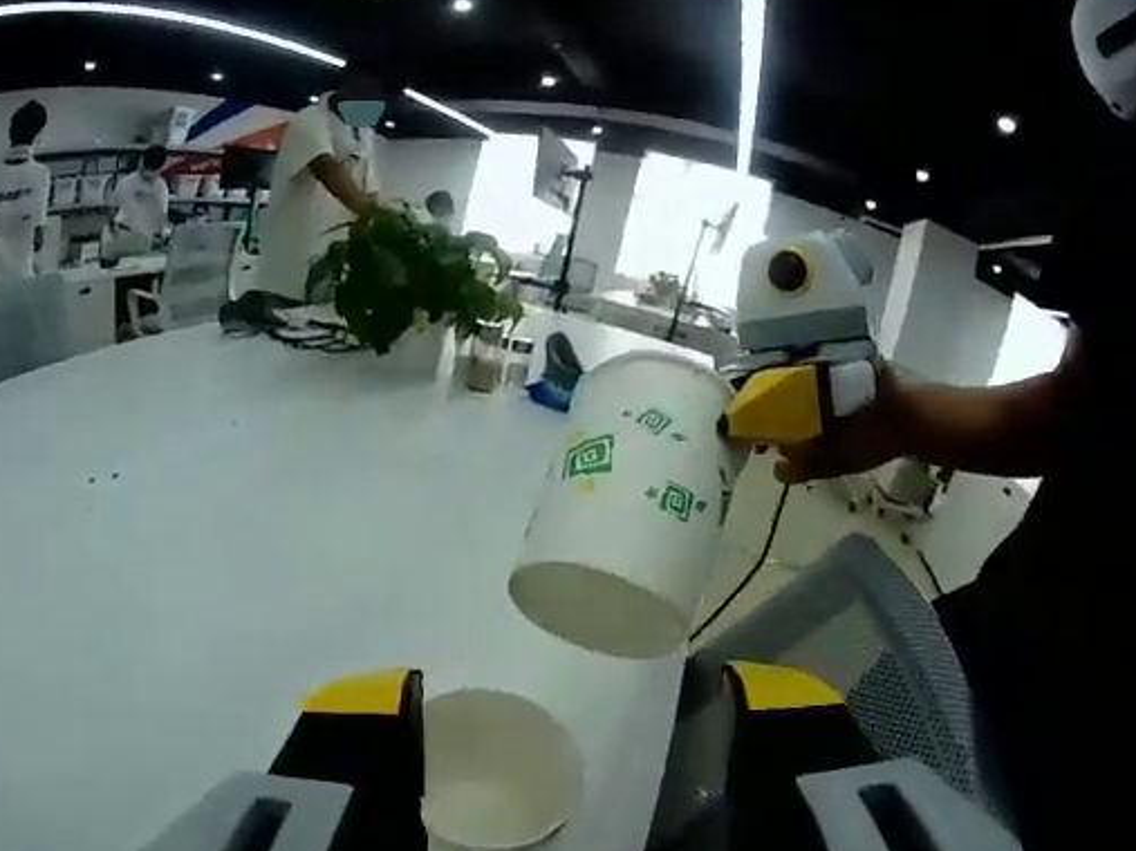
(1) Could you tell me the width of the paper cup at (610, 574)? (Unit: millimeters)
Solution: 53mm
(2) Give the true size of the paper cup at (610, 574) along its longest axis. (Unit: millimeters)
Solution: 98mm
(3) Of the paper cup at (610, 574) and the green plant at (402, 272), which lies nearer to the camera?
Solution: the paper cup
